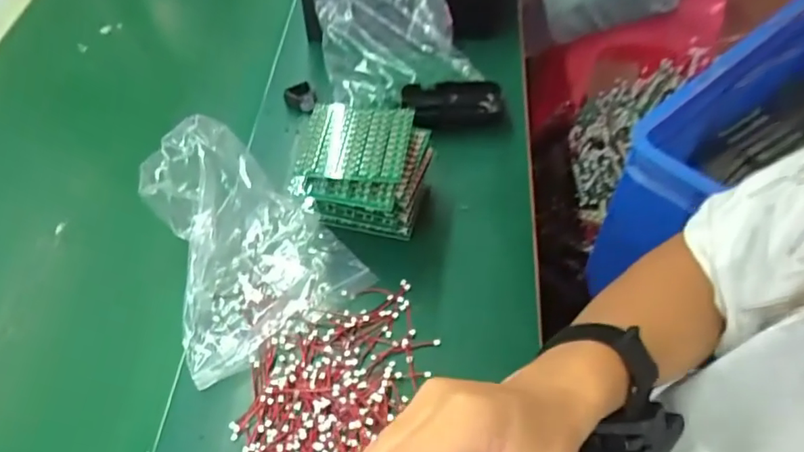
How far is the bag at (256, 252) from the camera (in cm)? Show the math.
Opposite edges: (181, 120), (313, 319)
Actual size ~ 20.8 cm
Apparent size = sqrt((313 - 181)**2 + (319 - 120)**2) = 239 px
Focal length ~ 540 px
Distance = focal length * actual size / apparent size = 540 * 20.8 / 239 = 47.0 cm
